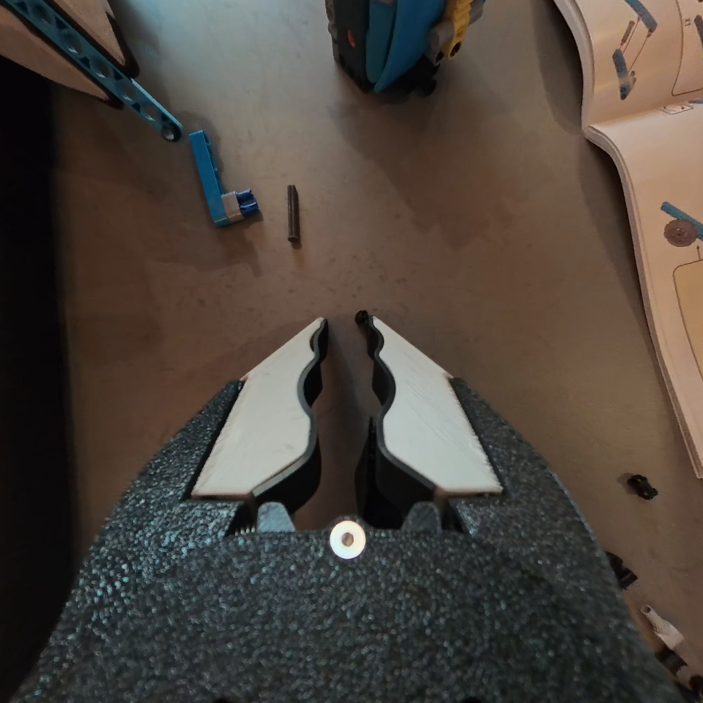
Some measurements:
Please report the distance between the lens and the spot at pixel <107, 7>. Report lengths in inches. Somewhere near 4.0in.
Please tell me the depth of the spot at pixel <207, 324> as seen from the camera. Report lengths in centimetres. Somewhere near 16.0cm.
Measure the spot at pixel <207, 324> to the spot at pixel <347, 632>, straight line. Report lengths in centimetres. 15.1cm
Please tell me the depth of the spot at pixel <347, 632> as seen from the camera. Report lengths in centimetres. About 4.1cm.
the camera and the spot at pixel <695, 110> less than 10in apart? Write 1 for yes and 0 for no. 1
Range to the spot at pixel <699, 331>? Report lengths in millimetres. Depth: 144mm.
